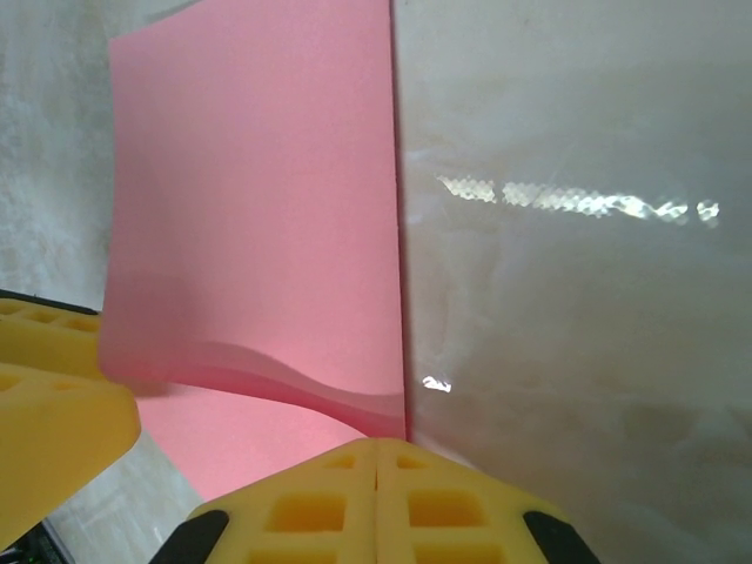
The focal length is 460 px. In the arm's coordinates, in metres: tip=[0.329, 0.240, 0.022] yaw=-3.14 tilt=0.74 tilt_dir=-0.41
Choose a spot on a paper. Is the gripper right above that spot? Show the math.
Paper: at (259, 212)
Going straight down, the gripper lands at: (415, 437)
Error right in the image: about -0.043 m
Error up in the image: about 0.050 m
Image right, in the arm's axes = (cos(yaw), sin(yaw)) = (cos(-3.14), sin(-3.14)) = (-1.000, -0.002)
Image up, in the arm's axes = (-sin(yaw), cos(yaw)) = (0.002, -1.000)
Move = error right * image right + error up * image up = -0.043 * (-1.000, -0.002) + 0.050 * (0.002, -1.000) = (0.043, -0.050) m
New position = tip + move = (0.329, 0.240) + (0.043, -0.050) = (0.372, 0.190) m
Distance to move = sqrt(0.043^2 + (-0.050)^2) = 0.066 m
Lined up (within 0.02 m)? 0.066 >= 0.02, so no
